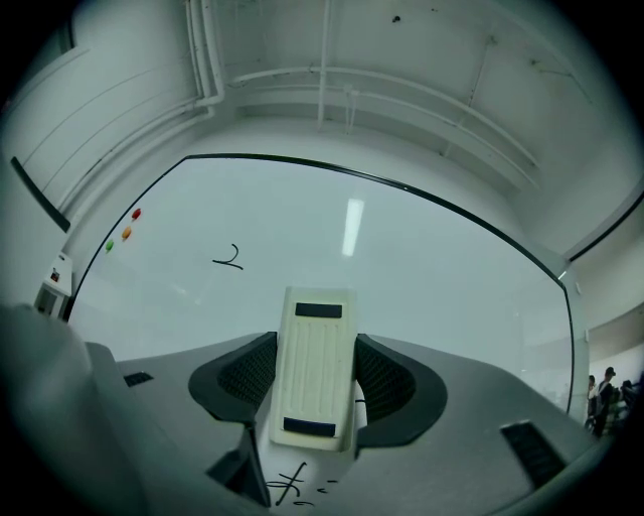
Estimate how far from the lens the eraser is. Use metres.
The eraser lies at roughly 0.081 metres from the camera.
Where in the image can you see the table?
I can't see the table here.
